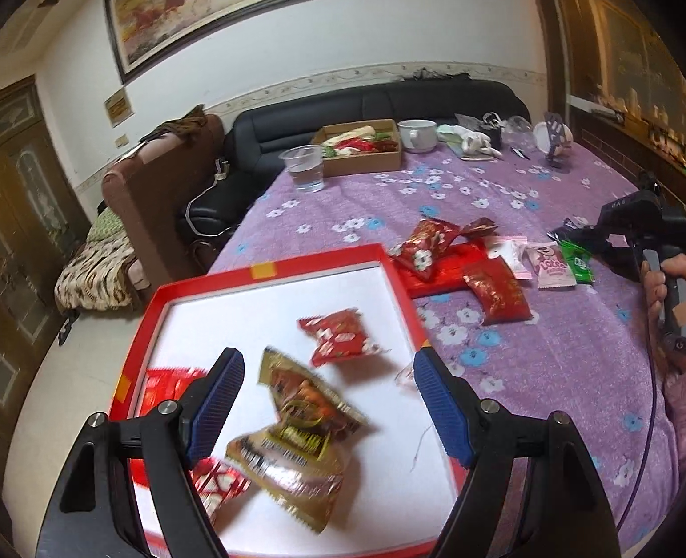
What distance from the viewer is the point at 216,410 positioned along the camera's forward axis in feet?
0.249

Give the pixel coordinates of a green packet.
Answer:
(575, 264)

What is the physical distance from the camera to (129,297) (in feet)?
4.030

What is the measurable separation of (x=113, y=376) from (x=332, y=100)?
2050 mm

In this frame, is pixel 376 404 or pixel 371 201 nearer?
pixel 376 404

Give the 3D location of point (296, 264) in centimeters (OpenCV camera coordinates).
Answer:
(-4.7, -1.5, 27.7)

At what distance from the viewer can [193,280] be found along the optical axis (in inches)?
10.85

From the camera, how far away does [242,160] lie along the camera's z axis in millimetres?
1439

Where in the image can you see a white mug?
[418,135]

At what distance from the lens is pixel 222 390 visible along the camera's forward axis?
0.082 meters

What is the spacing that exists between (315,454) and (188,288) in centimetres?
23.9

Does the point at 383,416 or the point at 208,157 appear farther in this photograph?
the point at 208,157

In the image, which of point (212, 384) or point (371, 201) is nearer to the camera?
point (212, 384)

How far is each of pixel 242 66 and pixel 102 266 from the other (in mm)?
1613

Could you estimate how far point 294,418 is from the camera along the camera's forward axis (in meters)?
0.130

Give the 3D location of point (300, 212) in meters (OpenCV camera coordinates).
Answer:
(-0.064, -0.100, 0.406)

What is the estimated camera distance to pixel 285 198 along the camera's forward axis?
1.466 ft

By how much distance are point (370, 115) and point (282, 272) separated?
137.3cm

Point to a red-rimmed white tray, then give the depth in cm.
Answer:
(271, 266), 27.5 cm

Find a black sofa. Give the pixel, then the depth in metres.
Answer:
[387, 106], 1.278 metres

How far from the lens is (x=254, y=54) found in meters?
1.249

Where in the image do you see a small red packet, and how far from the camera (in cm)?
[338,337], 18.6 cm

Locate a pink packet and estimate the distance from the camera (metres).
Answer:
(547, 266), 0.227 metres
